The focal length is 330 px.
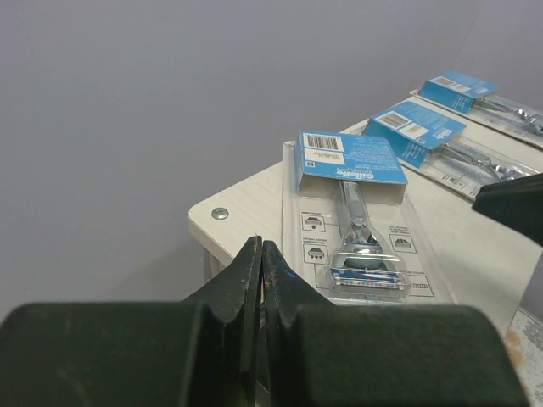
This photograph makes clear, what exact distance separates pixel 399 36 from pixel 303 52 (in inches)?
7.54

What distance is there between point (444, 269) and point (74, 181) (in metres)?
0.303

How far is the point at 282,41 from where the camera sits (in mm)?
354

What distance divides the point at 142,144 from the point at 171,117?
38mm

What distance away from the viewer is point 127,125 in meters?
0.295

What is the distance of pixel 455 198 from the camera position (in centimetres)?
28.0

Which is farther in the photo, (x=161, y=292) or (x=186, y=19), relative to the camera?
(x=161, y=292)

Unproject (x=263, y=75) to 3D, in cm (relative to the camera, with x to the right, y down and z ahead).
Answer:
(-0.1, -14.4, 36.2)

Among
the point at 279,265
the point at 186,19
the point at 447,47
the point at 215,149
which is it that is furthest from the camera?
the point at 447,47

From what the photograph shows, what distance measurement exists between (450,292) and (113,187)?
0.296 metres

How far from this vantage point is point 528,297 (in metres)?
0.650

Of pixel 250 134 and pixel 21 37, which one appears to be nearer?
pixel 21 37

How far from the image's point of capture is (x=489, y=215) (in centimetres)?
18.8

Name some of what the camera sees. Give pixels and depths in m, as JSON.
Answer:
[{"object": "shelf", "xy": [250, 208], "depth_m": 0.245}]

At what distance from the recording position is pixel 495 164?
11.83 inches

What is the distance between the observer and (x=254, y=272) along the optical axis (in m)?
0.101

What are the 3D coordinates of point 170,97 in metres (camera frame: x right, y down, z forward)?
(-0.087, -0.101, 0.307)

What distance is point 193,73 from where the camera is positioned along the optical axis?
307mm
